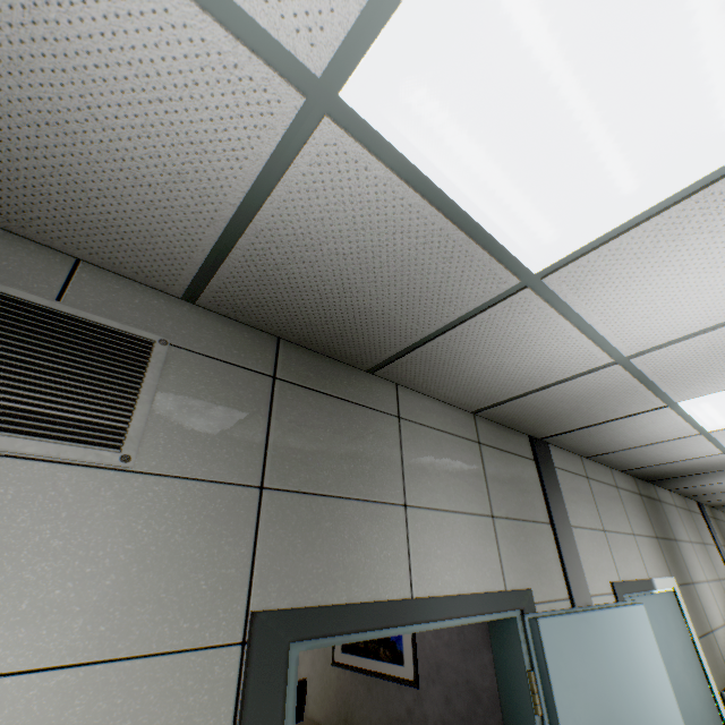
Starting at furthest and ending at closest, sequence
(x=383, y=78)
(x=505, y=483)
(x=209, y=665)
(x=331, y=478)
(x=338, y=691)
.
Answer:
1. (x=338, y=691)
2. (x=505, y=483)
3. (x=331, y=478)
4. (x=209, y=665)
5. (x=383, y=78)

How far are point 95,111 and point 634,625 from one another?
401 centimetres

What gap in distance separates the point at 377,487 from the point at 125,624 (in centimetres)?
110

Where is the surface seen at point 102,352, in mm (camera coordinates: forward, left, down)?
(1230, 882, -33)

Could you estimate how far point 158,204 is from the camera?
111cm

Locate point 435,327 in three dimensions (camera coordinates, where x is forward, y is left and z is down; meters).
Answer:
(1.71, -0.34, -0.16)

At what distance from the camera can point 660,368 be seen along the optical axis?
2.10 meters

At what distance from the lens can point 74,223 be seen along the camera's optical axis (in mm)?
1169

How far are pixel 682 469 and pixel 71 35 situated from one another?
6013 millimetres

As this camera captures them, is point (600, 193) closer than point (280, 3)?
No

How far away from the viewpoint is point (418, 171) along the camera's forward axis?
3.44ft

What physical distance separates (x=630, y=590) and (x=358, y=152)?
417cm

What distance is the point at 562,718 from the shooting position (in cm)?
188

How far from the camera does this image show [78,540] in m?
1.02

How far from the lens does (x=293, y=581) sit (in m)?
1.37

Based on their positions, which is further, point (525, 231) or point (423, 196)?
point (525, 231)

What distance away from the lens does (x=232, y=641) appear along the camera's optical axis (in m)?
1.17

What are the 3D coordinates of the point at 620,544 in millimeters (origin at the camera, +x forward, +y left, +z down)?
(3537, -2515, 1774)

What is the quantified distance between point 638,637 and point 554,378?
80.8 inches

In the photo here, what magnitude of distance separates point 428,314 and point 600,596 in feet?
9.52

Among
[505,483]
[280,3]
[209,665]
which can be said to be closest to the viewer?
[280,3]

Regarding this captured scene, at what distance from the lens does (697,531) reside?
5.75 m
